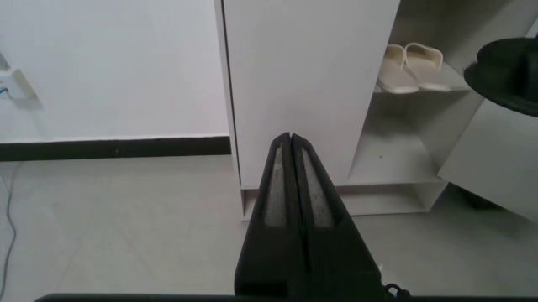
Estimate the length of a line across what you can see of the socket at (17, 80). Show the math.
Physical size ≈ 7.6 cm
Opposite edges: (17, 69), (17, 98)
Size in the image = 98 - 69 = 29 px
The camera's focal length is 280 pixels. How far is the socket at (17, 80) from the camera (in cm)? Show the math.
Depth = focal length * physical size / size in the image = 280 * 7.6 / 29 = 73.4 cm
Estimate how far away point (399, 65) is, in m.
0.581
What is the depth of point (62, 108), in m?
0.761
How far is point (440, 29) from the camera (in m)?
0.642
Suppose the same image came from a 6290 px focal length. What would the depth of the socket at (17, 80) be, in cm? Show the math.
Depth = focal length * physical size / size in the image = 6290 * 7.6 / 29 = 1648.4 cm
